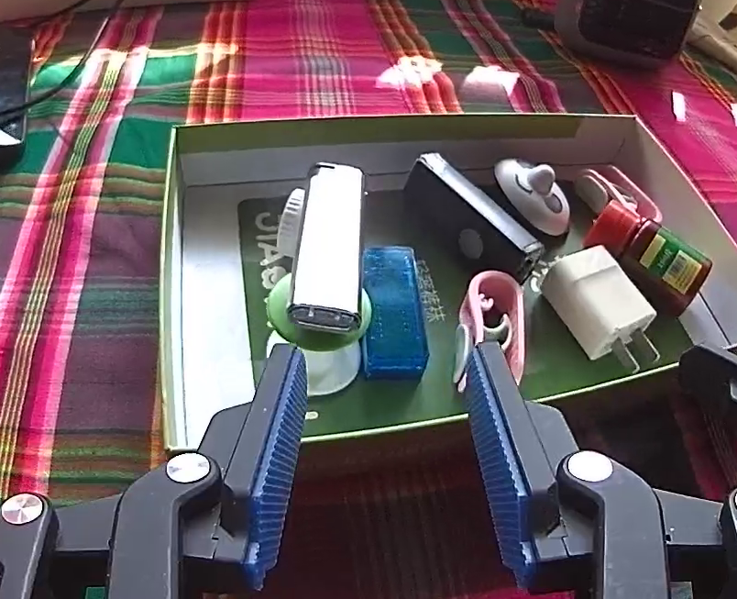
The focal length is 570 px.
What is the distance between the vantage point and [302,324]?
0.17 meters

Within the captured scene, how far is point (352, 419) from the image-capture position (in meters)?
0.19

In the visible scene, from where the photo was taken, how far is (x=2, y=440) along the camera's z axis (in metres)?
0.17

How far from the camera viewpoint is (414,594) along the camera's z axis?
0.16 meters

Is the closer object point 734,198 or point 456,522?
point 456,522

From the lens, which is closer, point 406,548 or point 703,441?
point 406,548

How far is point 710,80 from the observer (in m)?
0.42

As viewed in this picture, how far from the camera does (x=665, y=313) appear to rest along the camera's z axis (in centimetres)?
23.6

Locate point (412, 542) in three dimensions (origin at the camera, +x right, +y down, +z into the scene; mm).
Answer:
(13, 78, 169)

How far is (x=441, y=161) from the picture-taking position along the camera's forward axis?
23.9 centimetres

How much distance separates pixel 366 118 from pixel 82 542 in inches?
8.35

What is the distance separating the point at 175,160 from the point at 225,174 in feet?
0.11

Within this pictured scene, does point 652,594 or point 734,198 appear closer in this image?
point 652,594

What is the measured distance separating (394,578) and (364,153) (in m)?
0.18

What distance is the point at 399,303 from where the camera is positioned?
204mm

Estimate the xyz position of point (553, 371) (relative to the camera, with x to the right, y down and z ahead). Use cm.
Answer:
(7.2, 3.0, 21.2)

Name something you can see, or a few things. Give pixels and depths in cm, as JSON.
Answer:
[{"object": "green-rimmed box tray", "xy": [169, 288], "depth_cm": 18.4}, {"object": "blue block", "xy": [393, 313], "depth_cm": 20.1}, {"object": "black box", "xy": [471, 216], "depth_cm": 22.4}, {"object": "white plug charger", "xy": [599, 302], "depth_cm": 20.9}, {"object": "silver lighter", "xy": [331, 249], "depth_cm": 18.2}, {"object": "red bottle", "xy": [654, 253], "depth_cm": 21.9}]

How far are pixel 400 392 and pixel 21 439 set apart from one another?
0.14 meters
